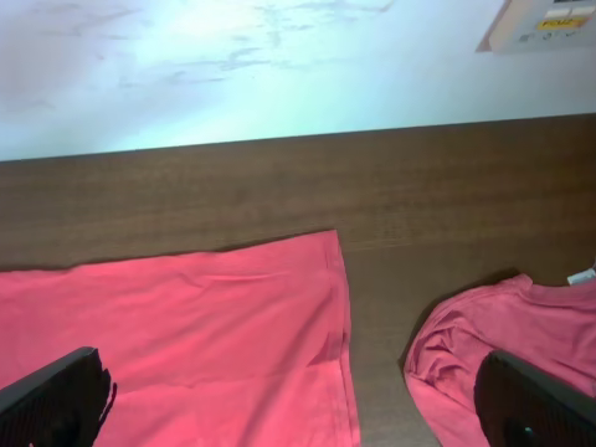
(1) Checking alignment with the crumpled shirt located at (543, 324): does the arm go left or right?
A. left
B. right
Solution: B
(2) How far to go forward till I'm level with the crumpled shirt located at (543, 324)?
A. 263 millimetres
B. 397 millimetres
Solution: A
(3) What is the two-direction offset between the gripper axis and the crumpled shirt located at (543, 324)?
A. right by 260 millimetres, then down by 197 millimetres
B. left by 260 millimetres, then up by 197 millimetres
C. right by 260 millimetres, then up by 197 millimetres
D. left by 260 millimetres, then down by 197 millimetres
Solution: A
